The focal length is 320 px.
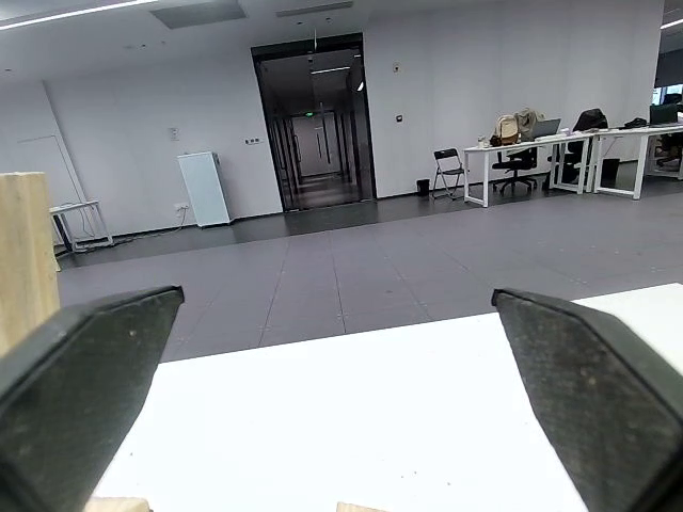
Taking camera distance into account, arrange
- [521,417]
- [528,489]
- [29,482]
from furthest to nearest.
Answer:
[521,417] → [528,489] → [29,482]

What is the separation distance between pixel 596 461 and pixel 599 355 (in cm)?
2.1

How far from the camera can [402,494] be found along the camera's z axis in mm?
221

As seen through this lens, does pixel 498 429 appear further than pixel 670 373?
Yes

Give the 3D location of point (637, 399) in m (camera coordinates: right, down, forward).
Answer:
(0.049, 0.020, 0.052)

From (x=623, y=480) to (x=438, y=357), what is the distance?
30.8cm

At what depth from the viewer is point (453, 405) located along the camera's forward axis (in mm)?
288

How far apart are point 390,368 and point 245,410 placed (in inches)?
5.97

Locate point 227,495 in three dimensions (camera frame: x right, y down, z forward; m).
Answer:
(-0.082, 0.162, 0.238)

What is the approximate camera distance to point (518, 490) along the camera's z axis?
0.213 metres

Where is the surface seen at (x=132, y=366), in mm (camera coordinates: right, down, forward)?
(-48, 21, 76)

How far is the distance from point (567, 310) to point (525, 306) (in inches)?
0.53

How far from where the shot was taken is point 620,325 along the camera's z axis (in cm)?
6.2

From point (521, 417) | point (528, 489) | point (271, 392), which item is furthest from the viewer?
point (271, 392)

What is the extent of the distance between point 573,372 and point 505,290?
2.9 centimetres

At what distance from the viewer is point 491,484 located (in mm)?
218

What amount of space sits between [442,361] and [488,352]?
0.168 ft

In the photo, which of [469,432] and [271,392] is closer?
[469,432]

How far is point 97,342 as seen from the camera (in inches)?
2.52

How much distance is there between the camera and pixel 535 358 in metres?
0.079

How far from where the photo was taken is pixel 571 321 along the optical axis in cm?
6.6

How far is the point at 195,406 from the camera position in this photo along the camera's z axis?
0.331 m
